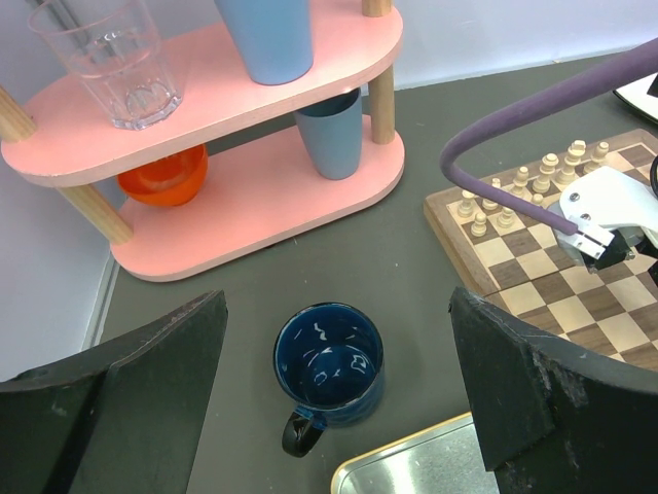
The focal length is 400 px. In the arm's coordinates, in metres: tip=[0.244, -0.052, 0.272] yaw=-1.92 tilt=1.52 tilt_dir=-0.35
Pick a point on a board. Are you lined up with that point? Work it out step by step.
Board: pixel (601, 311)
Going straight down, the gripper lands at: (378, 446)
Error right in the image: about 0.212 m
Error up in the image: about 0.102 m
Image right, in the arm's axes = (cos(yaw), sin(yaw)) = (cos(-1.92), sin(-1.92)) = (-0.342, -0.940)
Image up, in the arm's axes = (-sin(yaw), cos(yaw)) = (0.940, -0.342)
Move = error right * image right + error up * image up = 0.212 * (-0.342, -0.940) + 0.102 * (0.940, -0.342) = (0.023, -0.234) m
New position = tip + move = (0.244, -0.052) + (0.023, -0.234) = (0.267, -0.286) m
Length of the move = sqrt(0.023^2 + (-0.234)^2) = 0.235 m
Lined up (within 0.02 m)? 0.235 >= 0.02, so no
